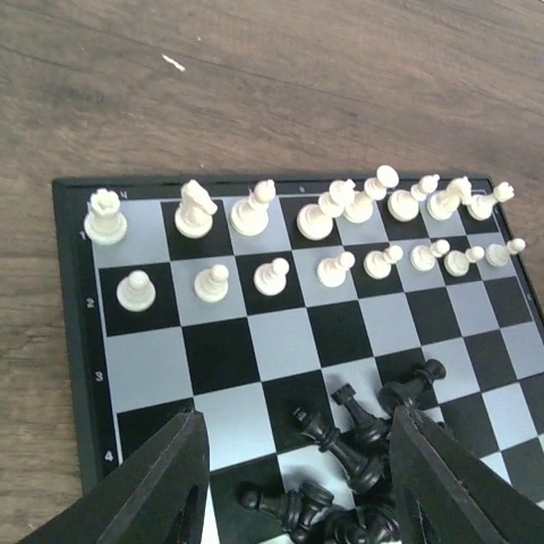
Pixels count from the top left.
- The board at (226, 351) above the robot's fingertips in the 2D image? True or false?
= true
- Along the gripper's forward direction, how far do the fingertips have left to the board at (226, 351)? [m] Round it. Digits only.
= 0.10
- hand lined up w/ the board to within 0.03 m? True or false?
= false
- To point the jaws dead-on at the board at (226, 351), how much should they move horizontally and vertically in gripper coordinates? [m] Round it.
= left by 0.03 and down by 0.05
